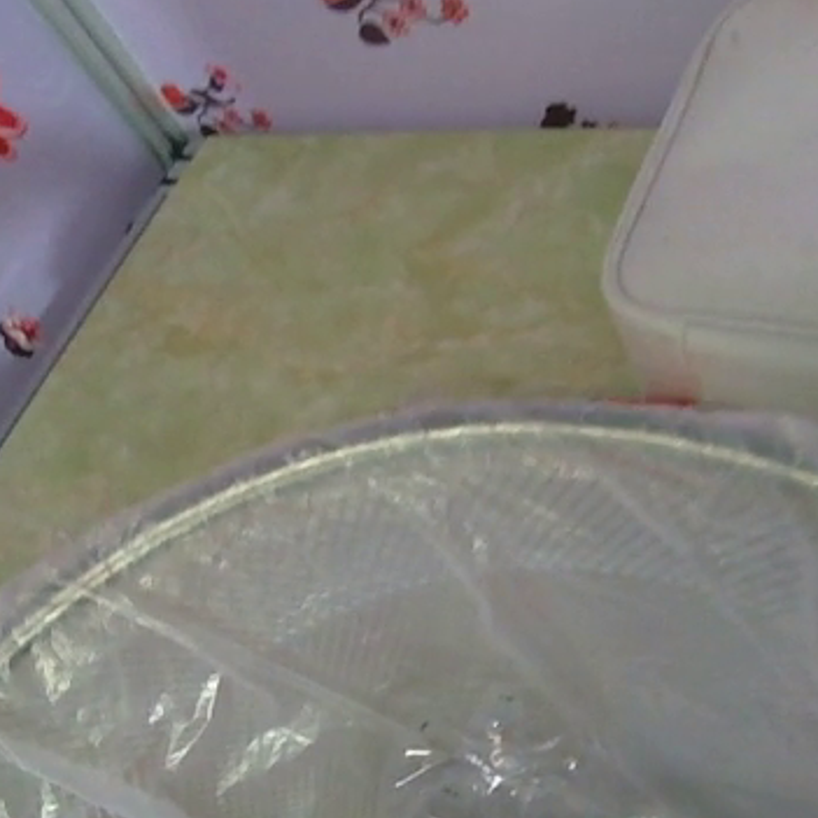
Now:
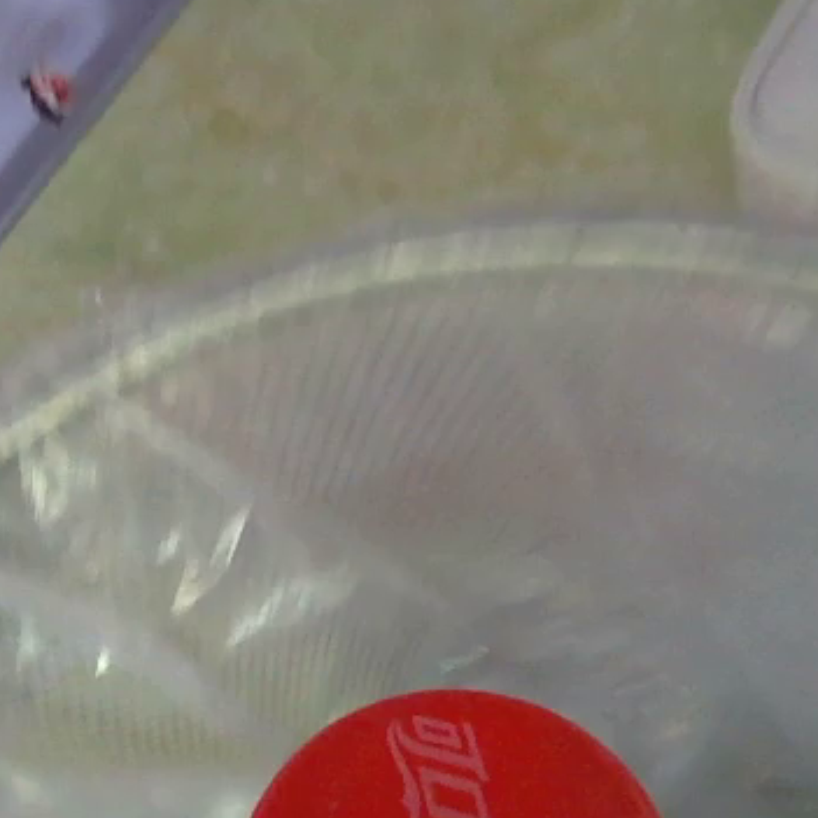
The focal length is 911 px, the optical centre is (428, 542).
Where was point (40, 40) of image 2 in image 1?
[9, 291]
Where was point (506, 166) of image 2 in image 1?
[428, 346]
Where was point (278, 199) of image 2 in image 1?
[232, 399]
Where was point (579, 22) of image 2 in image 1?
[474, 218]
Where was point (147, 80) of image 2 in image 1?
[106, 312]
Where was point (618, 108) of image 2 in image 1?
[517, 285]
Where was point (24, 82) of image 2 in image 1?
out of view
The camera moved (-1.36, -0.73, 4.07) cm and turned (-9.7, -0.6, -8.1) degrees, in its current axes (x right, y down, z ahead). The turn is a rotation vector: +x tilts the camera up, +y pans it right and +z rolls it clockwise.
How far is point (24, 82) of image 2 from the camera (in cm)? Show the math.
Match in image 1: out of view, so can't triangulate
Estimated depth: about 69.0 cm
